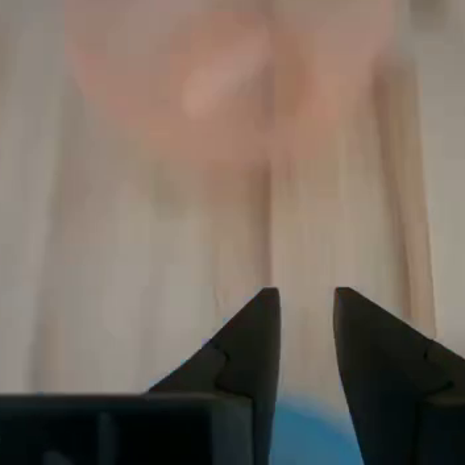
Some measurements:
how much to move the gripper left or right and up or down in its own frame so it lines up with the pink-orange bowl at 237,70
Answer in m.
Left: 0.036 m, up: 0.056 m.
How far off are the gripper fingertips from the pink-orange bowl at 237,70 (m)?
Roughly 0.230 m.
